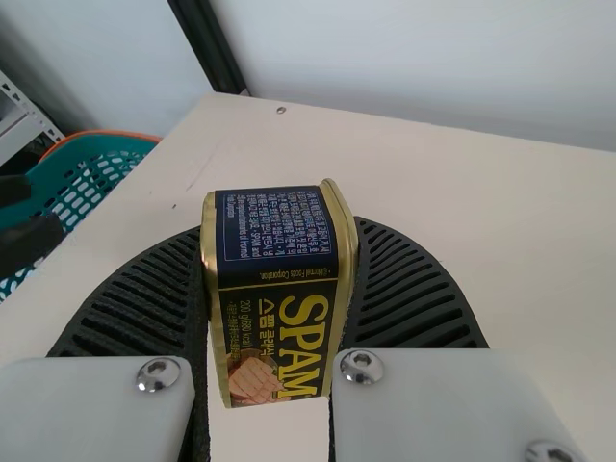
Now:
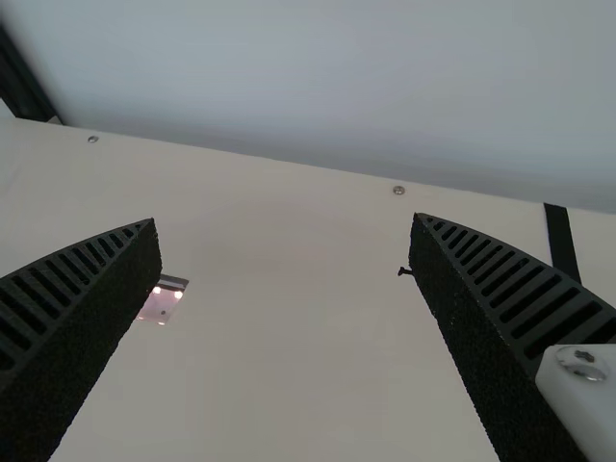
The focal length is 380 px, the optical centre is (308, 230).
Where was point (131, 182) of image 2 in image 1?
[320, 154]
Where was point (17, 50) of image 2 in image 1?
[221, 28]
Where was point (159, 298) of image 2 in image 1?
hidden
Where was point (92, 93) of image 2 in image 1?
[281, 64]
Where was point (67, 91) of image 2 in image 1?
[258, 64]
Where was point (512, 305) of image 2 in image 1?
on the gripper
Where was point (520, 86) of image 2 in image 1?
out of view
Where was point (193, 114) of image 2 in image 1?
[382, 80]
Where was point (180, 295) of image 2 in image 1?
hidden
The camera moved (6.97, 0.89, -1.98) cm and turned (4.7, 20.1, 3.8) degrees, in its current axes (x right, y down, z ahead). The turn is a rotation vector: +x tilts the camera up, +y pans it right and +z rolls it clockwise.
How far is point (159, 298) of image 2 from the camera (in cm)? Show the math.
In image 1: hidden, so can't triangulate
Estimated depth ≈ 37.5 cm
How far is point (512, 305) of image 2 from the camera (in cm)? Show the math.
In image 1: it moves with the camera, so can't triangulate
Estimated depth ≈ 7.8 cm
